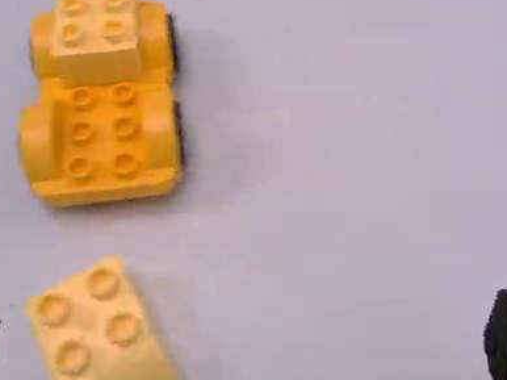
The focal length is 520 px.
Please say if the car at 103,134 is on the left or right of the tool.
left

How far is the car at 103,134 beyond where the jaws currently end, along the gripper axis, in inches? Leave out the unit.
4.1

